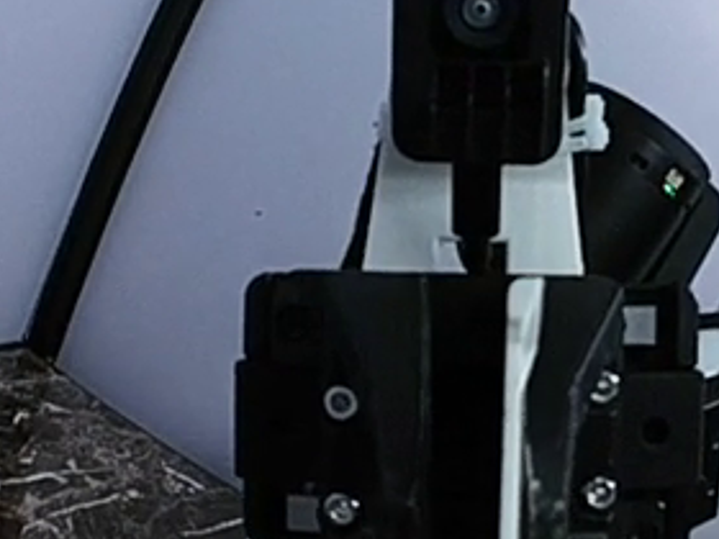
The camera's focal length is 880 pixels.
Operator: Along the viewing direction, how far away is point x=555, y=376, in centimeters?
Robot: approximately 14.6 centimetres
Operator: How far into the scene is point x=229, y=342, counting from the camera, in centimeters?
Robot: approximately 88.4 centimetres
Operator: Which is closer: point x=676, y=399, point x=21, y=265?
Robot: point x=676, y=399
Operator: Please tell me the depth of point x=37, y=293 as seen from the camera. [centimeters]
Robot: approximately 90.9 centimetres
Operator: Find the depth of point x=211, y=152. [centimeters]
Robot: approximately 88.5 centimetres
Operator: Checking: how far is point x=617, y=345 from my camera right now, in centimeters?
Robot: approximately 17.3 centimetres
